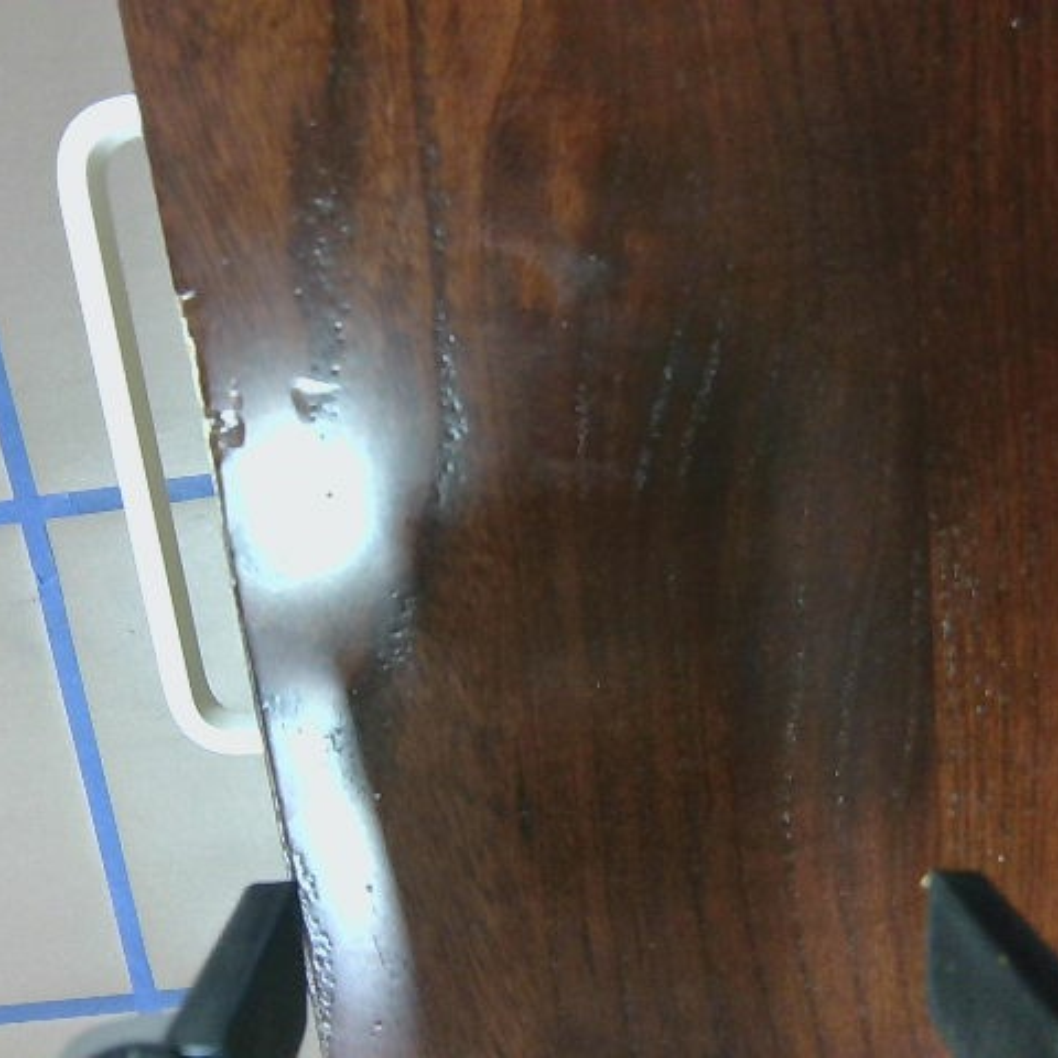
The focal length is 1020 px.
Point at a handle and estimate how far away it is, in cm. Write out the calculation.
Location: (109, 122)
Opposite edges: (89, 106), (215, 751)
Size in the image = sqrt((215 - 89)^2 + (751 - 106)^2) = 657 px
Real size ≈ 16.7 cm
Depth = focal length * real size / size in the image = 1020 * 16.7 / 657 = 25.9 cm
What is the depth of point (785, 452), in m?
0.21
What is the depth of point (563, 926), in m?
0.23
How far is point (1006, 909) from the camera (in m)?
0.13
